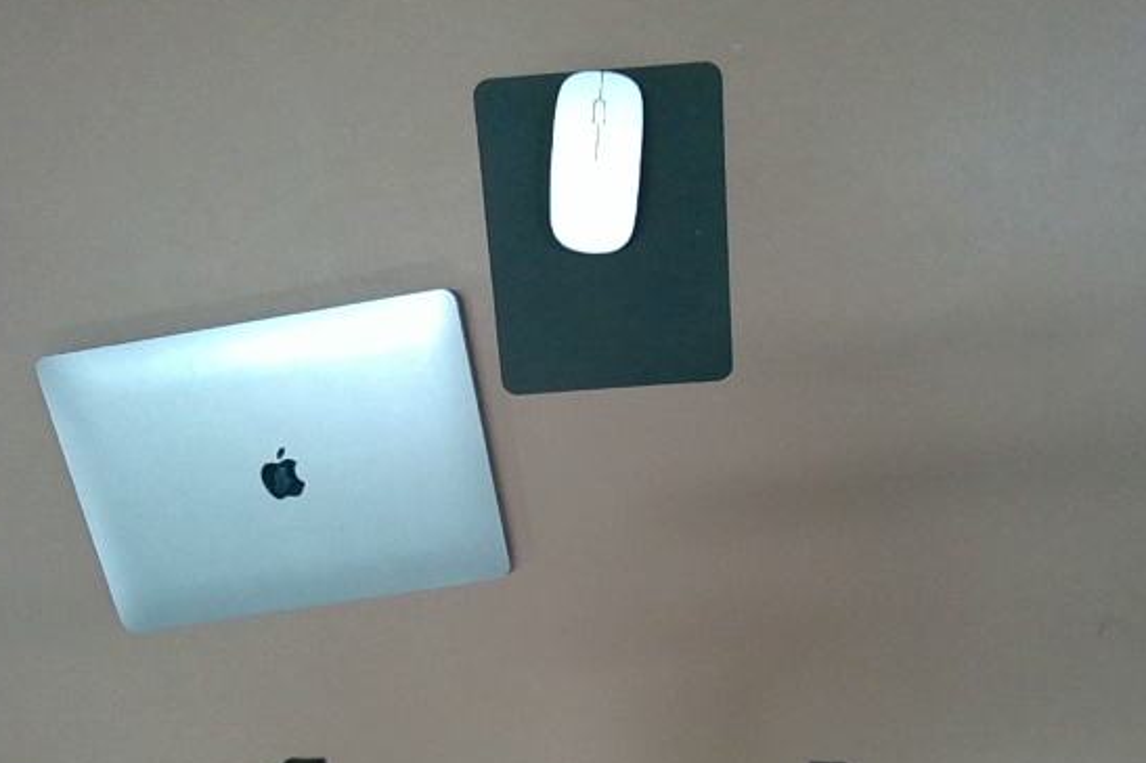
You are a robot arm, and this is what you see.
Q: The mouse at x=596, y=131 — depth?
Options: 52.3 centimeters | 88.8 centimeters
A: 52.3 centimeters
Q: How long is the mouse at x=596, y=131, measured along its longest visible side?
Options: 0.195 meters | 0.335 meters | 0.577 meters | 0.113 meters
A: 0.113 meters
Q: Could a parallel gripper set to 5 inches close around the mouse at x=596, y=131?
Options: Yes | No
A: Yes
